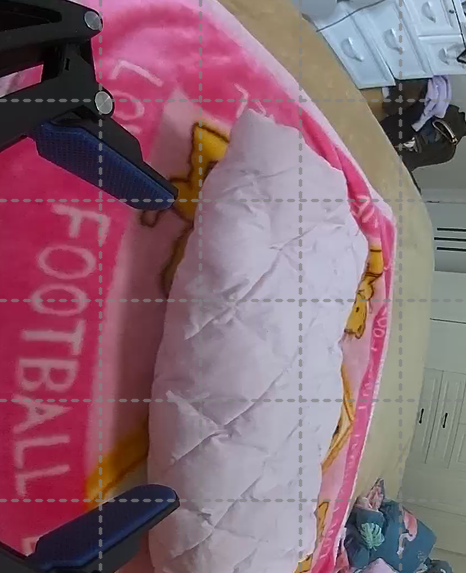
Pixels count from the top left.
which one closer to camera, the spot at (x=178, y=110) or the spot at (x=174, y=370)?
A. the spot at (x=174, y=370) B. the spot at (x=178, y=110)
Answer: A
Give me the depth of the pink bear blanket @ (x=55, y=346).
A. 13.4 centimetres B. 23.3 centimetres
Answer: B
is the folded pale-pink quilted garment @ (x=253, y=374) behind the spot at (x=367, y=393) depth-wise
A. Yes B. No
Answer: B
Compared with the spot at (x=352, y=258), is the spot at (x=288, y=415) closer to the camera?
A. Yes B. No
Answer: A
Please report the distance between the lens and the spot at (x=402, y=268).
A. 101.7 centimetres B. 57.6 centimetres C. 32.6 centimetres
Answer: A
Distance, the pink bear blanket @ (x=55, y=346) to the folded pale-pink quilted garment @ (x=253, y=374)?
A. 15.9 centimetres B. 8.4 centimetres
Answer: A
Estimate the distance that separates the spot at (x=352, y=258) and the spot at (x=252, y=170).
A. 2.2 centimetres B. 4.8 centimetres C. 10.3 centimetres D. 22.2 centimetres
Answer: D
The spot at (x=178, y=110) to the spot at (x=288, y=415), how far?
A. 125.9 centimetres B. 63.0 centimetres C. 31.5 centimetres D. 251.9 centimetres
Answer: C
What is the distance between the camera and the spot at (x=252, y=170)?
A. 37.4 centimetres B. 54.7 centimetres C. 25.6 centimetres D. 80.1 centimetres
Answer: C
